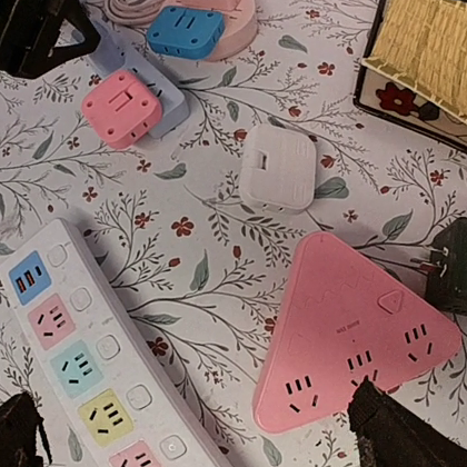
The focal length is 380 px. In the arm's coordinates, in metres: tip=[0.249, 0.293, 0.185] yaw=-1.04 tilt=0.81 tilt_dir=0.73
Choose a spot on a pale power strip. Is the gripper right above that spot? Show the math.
Pale power strip: pixel (140, 431)
Going straight down, the gripper lands at: (246, 377)
Error right in the picture ≈ -0.069 m
Error up in the picture ≈ -0.037 m
Picture right, in the arm's axes = (cos(yaw), sin(yaw)) = (cos(-1.04), sin(-1.04)) = (0.506, -0.862)
Picture up, in the arm's axes = (-sin(yaw), cos(yaw)) = (0.862, 0.506)
Move = error right · picture right + error up · picture up = -0.069 · (0.506, -0.862) + (-0.037) · (0.862, 0.506) = (-0.067, 0.041) m
New position = tip + move = (0.249, 0.293) + (-0.067, 0.041) = (0.182, 0.334) m
Distance to move = √((-0.067)² + 0.041²) = 0.079 m
Lined up (within 0.02 m)? 0.079 ≥ 0.02, so no
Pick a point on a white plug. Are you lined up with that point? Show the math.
White plug: pixel (279, 167)
Going straight down, the gripper lands at: (246, 377)
Error right in the picture ≈ 0.036 m
Error up in the picture ≈ 0.148 m
Picture right, in the arm's axes = (cos(yaw), sin(yaw)) = (cos(-1.04), sin(-1.04)) = (0.506, -0.862)
Picture up, in the arm's axes = (-sin(yaw), cos(yaw)) = (0.862, 0.506)
Move = error right · picture right + error up · picture up = 0.036 · (0.506, -0.862) + 0.148 · (0.862, 0.506) = (0.146, 0.044) m
New position = tip + move = (0.249, 0.293) + (0.146, 0.044) = (0.395, 0.337) m
Distance to move = √(0.146² + 0.044²) = 0.152 m
Lined up (within 0.02 m)? 0.152 ≥ 0.02, so no
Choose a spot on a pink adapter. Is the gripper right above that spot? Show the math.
Pink adapter: pixel (350, 326)
Going straight down, the gripper lands at: (246, 377)
Error right in the picture ≈ 0.071 m
Error up in the picture ≈ 0.029 m
Picture right, in the arm's axes = (cos(yaw), sin(yaw)) = (cos(-1.04), sin(-1.04)) = (0.506, -0.862)
Picture up, in the arm's axes = (-sin(yaw), cos(yaw)) = (0.862, 0.506)
Move = error right · picture right + error up · picture up = 0.071 · (0.506, -0.862) + 0.029 · (0.862, 0.506) = (0.061, -0.047) m
New position = tip + move = (0.249, 0.293) + (0.061, -0.047) = (0.310, 0.246) m
Distance to move = √(0.061² + (-0.047)²) = 0.077 m
Lined up (within 0.02 m)? 0.077 ≥ 0.02, so no
